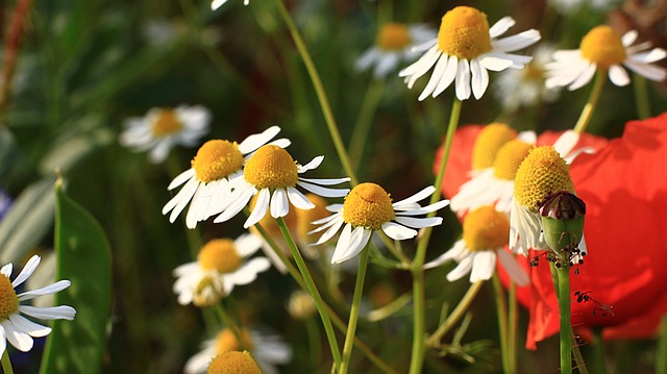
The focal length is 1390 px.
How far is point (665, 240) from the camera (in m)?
0.214
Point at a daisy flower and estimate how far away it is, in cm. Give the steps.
Pixel: (468, 53)
Endpoints: (404, 78), (534, 29)
Size in pixels = √((534 − 404)² + (78 − 29)²) = 139 px
Actual size ≈ 2.2 cm
Distance from the camera = focal length × actual size ÷ size in pixels = 1390 × 2.2 ÷ 139 = 22.0 cm
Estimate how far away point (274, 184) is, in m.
0.206
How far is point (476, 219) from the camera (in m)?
0.222
